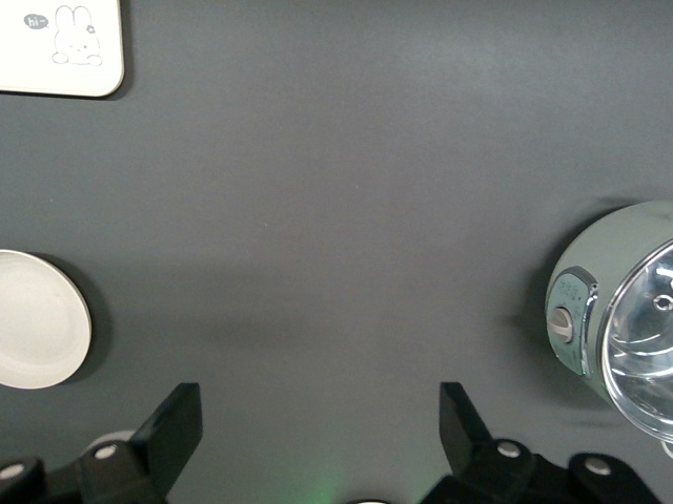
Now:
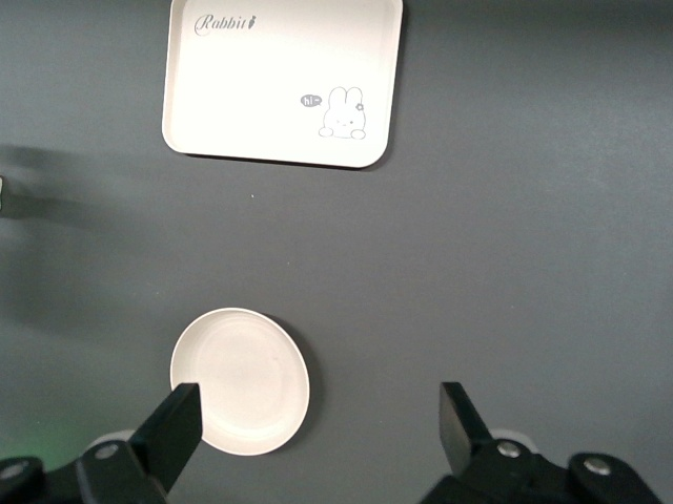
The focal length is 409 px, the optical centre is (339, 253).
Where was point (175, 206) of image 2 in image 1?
out of view
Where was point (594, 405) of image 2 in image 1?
[342, 306]
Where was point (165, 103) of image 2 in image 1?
out of view
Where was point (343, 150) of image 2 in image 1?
[81, 78]
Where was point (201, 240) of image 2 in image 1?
out of view
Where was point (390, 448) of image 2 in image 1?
[178, 364]
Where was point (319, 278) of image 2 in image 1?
[84, 213]
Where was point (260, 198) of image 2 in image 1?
[6, 134]
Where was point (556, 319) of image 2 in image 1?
[303, 234]
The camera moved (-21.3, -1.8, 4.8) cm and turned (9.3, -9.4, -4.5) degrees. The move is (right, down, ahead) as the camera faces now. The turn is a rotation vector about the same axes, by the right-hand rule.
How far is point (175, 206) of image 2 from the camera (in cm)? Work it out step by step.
Match in image 1: out of view, so can't triangulate
Depth by eye ≈ 56.4 cm
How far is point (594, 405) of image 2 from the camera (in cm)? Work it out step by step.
Match in image 1: (342, 306)
Lens distortion: small
Corrected for the turn = (342, 306) rotated by (-9.3, 9.4, 4.5) degrees = (404, 380)
Shift in x = 404 − 594 = -190 px
Pixels from centre = 404 − 339 = 65 px
Depth = (focal length × move right − pixels from centre × move ahead) / shift = (409 × (-21.3) − 65 × 4.8) / (-190) = (-8711.7 − 312) / (-190) = -9023.7 / (-190) = 47.5 cm
